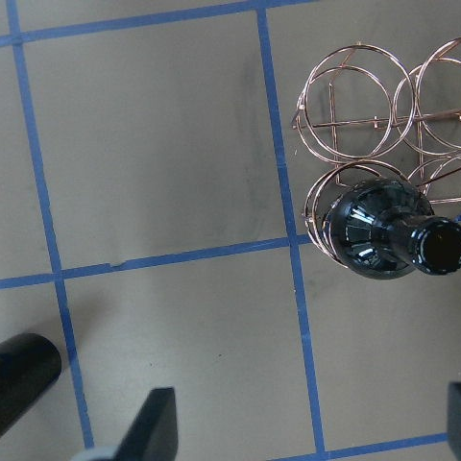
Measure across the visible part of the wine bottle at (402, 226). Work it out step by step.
True size ≈ 6.7 cm
Edges: (362, 274), (427, 198)
Size in pixels = √((427 − 362)² + (274 − 198)²) = 100 px
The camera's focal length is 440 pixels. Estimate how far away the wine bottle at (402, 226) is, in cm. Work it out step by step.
Distance = focal length × true size / size in pixels = 440 × 6.7 / 100 = 29.5 cm
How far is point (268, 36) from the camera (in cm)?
44.1
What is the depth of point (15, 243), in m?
0.452
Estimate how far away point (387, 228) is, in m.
0.264
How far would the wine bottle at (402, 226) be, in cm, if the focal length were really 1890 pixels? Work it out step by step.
Distance = focal length × true size / size in pixels = 1890 × 6.7 / 100 = 126.6 cm
